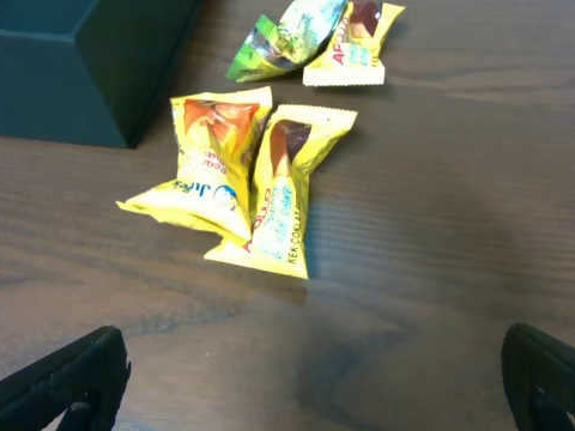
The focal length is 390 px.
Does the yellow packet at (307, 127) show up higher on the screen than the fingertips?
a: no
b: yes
b
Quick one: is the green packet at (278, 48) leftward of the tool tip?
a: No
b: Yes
b
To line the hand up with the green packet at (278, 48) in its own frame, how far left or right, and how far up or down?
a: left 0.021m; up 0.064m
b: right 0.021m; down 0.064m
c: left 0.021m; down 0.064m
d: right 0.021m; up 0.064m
a
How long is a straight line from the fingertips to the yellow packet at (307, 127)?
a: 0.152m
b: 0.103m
a
